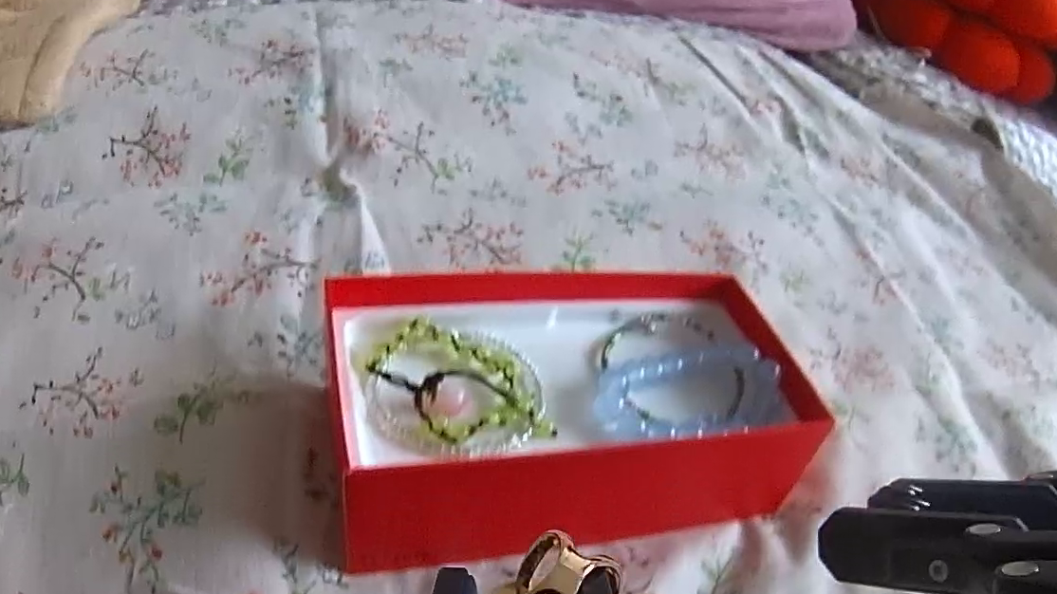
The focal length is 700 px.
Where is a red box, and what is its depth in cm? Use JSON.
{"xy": [432, 513], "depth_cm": 21.4}
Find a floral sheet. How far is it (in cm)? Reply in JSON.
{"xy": [52, 488], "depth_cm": 21.9}
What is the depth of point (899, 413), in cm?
33.4
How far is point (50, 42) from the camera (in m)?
0.357
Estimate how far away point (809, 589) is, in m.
0.255
